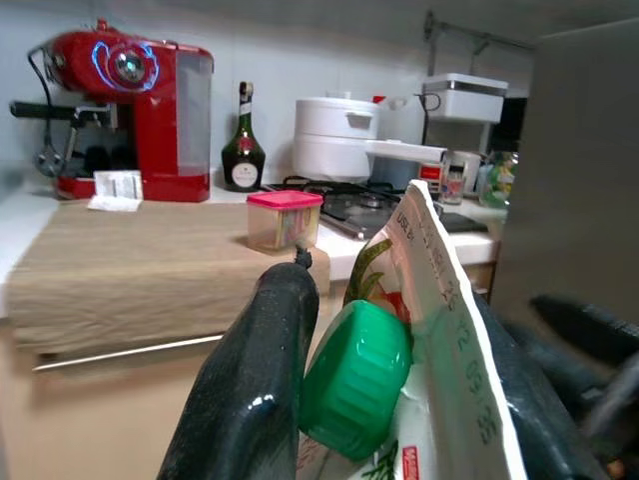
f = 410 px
Tell me whether pixel (75, 442) is closer to the camera than the green cap at (354, 377). -> no
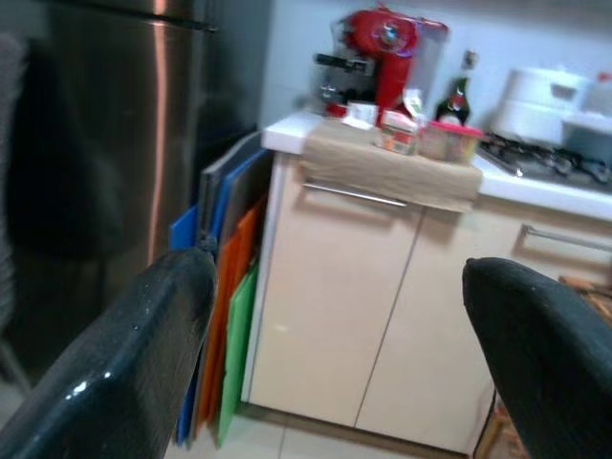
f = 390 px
Tell me whether the red coffee machine at (387, 53) is closer to the camera than pixel (507, 286). -> no
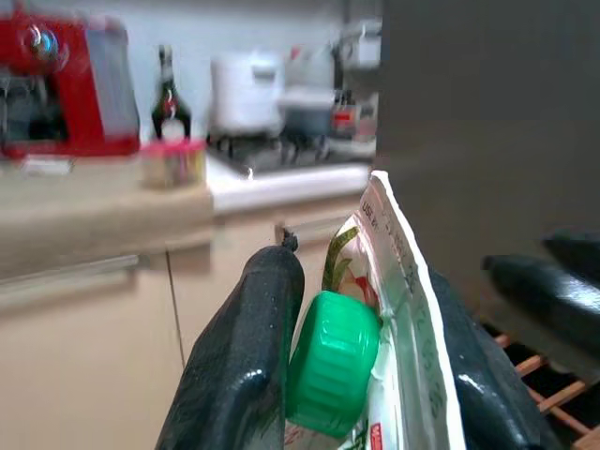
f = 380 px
Tell me whether pixel (207, 254) is closer to the camera than pixel (336, 331). -> no
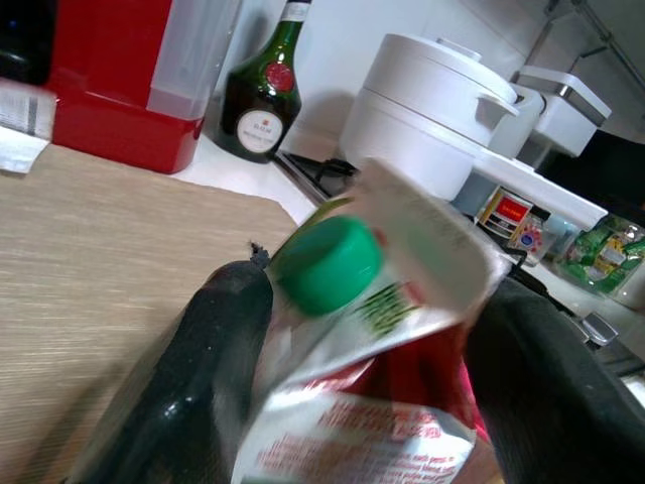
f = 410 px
Tell me whether the green cap at (329, 264) is closer to the camera than pixel (520, 68). -> yes
